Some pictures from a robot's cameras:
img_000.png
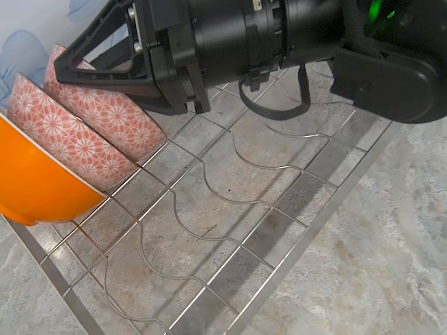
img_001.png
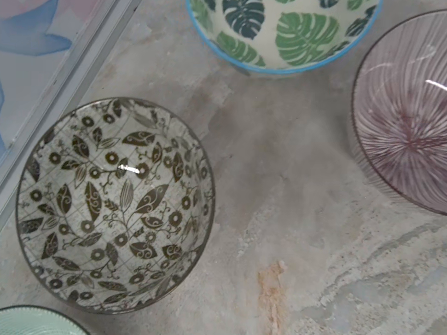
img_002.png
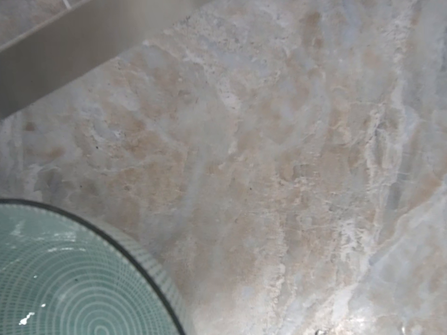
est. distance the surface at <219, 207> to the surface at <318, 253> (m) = 0.054
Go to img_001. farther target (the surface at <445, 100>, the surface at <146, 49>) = surface at <146, 49>
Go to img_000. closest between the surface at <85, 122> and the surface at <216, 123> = surface at <85, 122>
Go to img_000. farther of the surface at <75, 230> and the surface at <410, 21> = surface at <75, 230>
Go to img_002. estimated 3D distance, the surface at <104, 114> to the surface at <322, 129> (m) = 0.108
